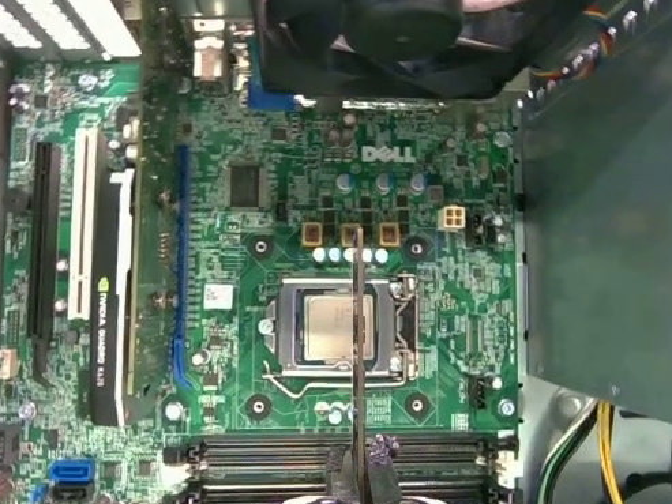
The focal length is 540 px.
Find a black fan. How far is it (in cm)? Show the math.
Position in the image: (386, 11)
Edges: (254, 11), (579, 11)
Apparent span = 579 - 254 = 325 px
Real span ≈ 9.5 cm
Depth = focal length · real span / apparent span = 540 · 9.5 / 325 = 15.8 cm
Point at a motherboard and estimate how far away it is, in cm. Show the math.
Position in the image: (188, 209)
Edges: (4, 273), (515, 323)
Apparent span = √((515 - 4)² + (323 - 273)²) = 513 px
Real span ≈ 24.5 cm
Depth = focal length · real span / apparent span = 540 · 24.5 / 513 = 25.8 cm
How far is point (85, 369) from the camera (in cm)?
24.8
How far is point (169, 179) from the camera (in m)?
0.224
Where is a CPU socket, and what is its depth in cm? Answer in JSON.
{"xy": [310, 338], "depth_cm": 25.2}
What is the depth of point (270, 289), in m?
0.258
